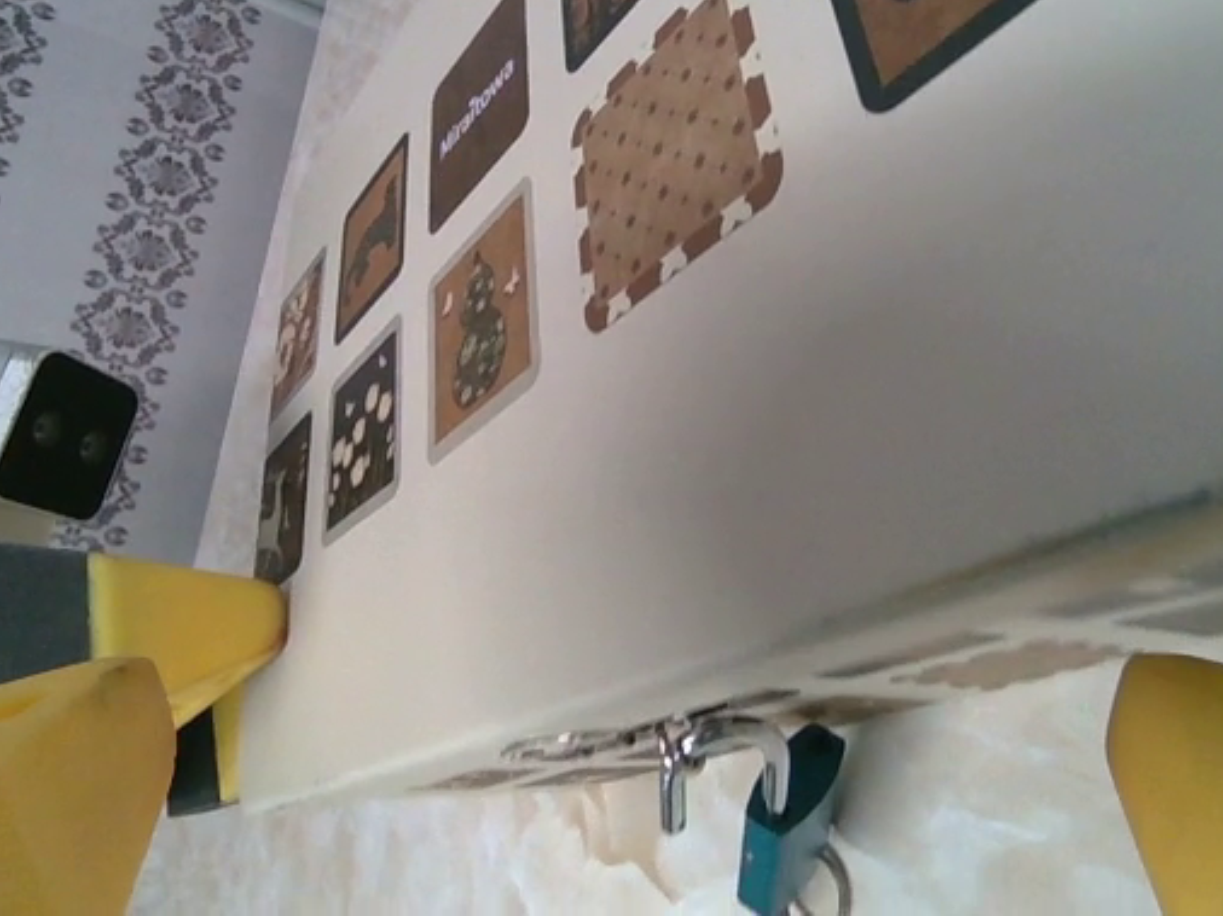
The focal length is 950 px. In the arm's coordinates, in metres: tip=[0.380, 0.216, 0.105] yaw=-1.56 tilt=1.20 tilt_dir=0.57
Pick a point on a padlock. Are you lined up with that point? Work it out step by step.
Padlock: pixel (789, 820)
Going straight down, the gripper lands at: (710, 710)
Error right in the image ≈ -0.050 m (measured in the arm's xy plane; from this camera angle, the point appears right of the landing spot)
Error up in the image ≈ -0.010 m
Image right, in the arm's axes = (cos(yaw), sin(yaw)) = (cos(-1.56), sin(-1.56)) = (0.011, -1.000)
Image up, in the arm's axes = (-sin(yaw), cos(yaw)) = (1.000, 0.011)
Move = error right × image right + error up × image up = -0.050 × (0.011, -1.000) + (-0.010) × (1.000, 0.011) = (-0.011, 0.050) m
New position = tip + move = (0.380, 0.216) + (-0.011, 0.050) = (0.369, 0.266) m
Distance to move = √((-0.011)² + 0.050²) = 0.051 m
Lined up (within 0.02 m)? 0.051 ≥ 0.02, so no
